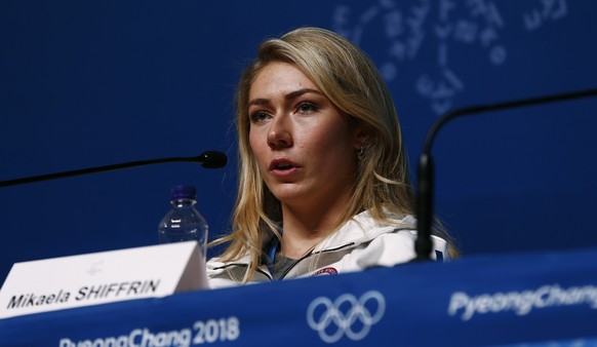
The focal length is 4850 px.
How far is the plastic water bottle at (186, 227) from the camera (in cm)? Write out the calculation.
Edge pixels: (175, 186), (206, 259)
True size ~ 9.3 cm
Apparent size = sqrt((206 - 175)**2 + (259 - 186)**2) = 79 px
Depth = focal length * true size / apparent size = 4850 * 9.3 / 79 = 570.9 cm
